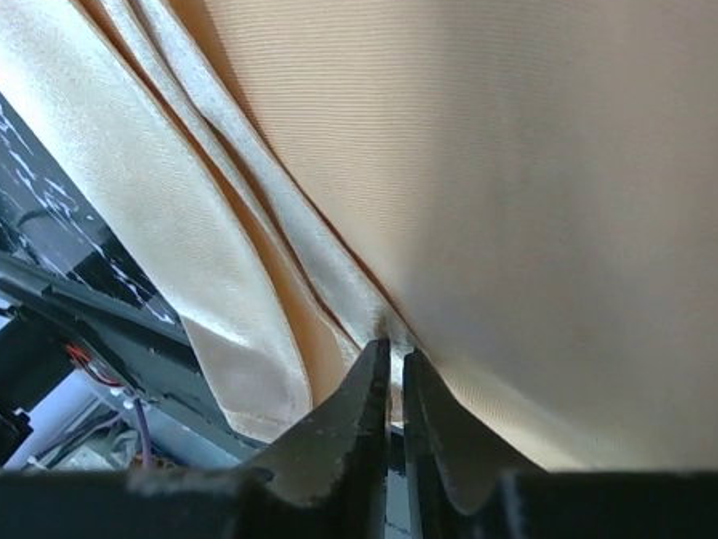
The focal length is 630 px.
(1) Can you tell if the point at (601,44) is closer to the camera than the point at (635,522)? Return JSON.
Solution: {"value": false}
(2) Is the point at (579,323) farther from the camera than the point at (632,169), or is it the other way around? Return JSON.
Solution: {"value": "point at (579,323)"}
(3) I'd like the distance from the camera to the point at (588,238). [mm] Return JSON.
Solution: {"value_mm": 86}
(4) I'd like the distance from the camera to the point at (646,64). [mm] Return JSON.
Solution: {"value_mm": 64}
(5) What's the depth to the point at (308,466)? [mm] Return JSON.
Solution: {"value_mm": 79}
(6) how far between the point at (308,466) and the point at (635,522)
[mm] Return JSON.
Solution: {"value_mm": 53}
